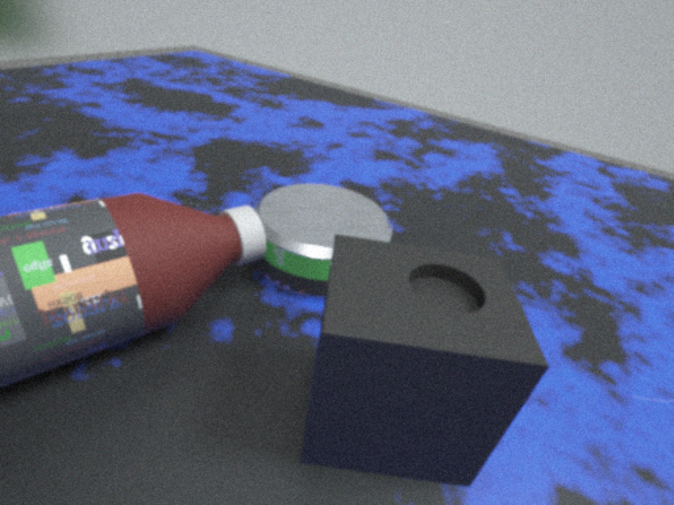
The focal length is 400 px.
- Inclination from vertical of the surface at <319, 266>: 0 degrees
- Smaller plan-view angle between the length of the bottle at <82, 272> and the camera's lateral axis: 39 degrees
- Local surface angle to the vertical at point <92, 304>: 17 degrees
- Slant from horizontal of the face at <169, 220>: 37 degrees
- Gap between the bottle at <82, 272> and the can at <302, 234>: 0.2 inches
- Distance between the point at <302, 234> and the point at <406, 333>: 4.5 inches
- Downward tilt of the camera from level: 34 degrees
